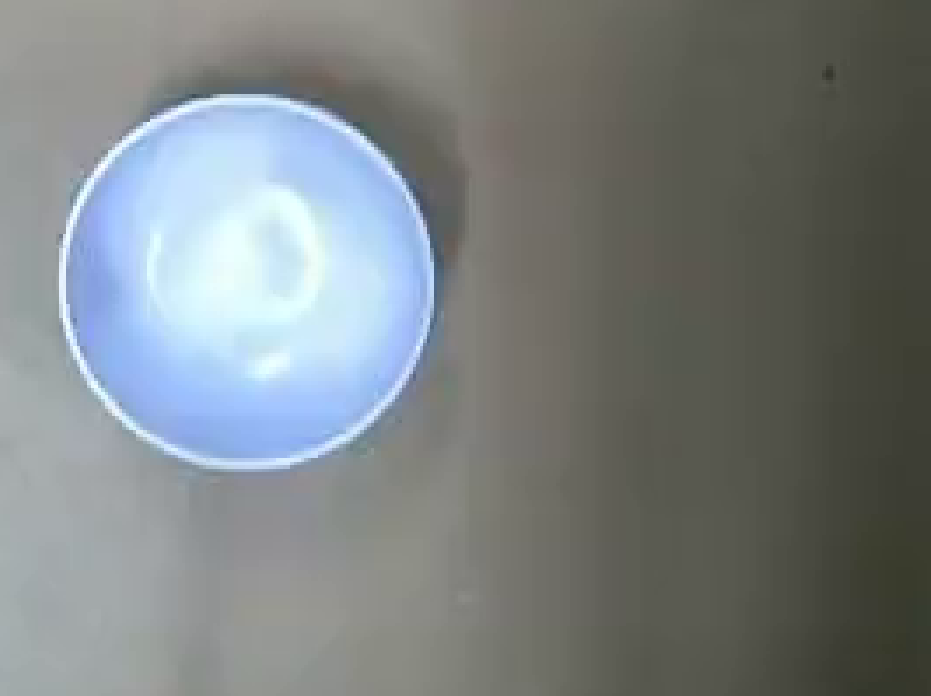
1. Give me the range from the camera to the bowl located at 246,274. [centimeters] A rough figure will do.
52 cm
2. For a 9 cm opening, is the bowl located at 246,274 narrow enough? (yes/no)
no
